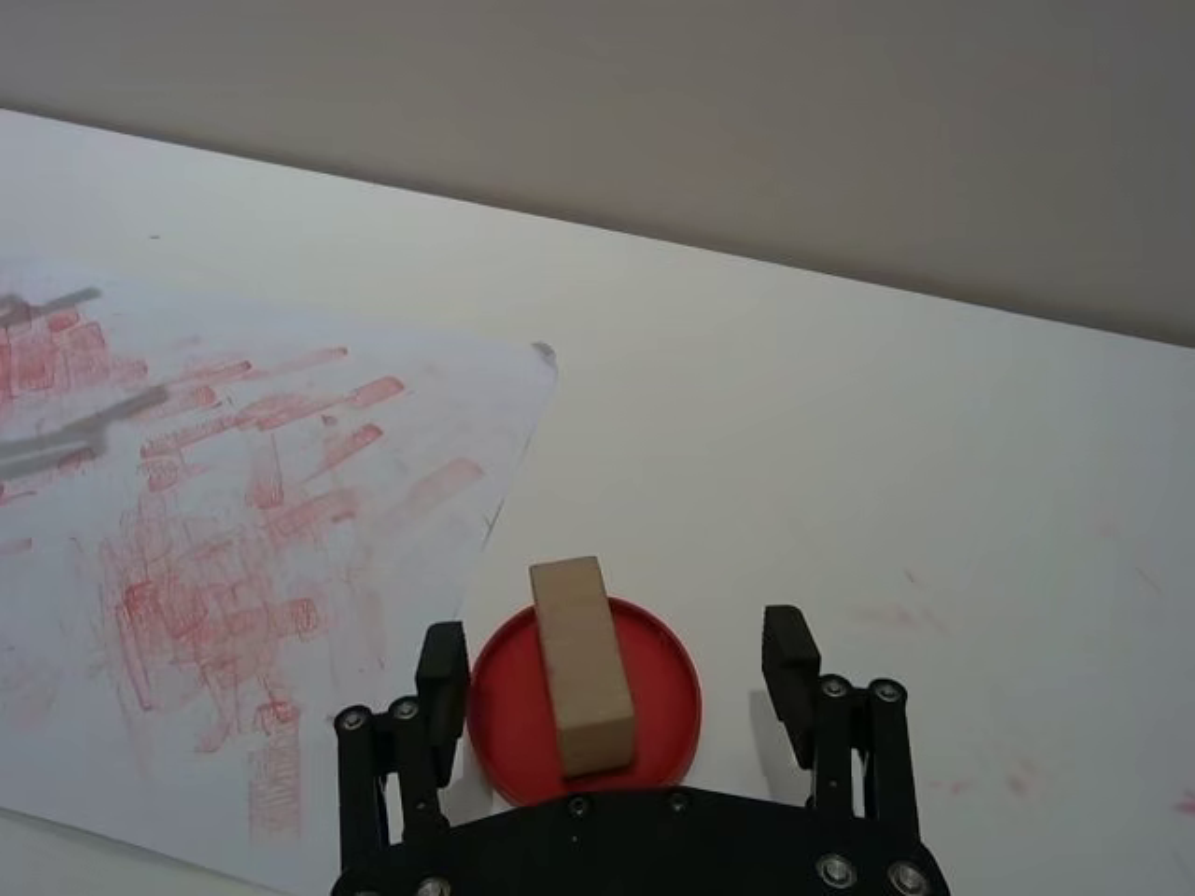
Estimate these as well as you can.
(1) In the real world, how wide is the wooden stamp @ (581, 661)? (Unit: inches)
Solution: About 0.7 inches across.
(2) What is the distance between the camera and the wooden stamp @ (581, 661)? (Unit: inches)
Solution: The camera is 7.0 inches from the wooden stamp @ (581, 661).
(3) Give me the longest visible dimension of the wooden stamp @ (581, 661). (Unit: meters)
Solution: It's about 0.053 meters long.
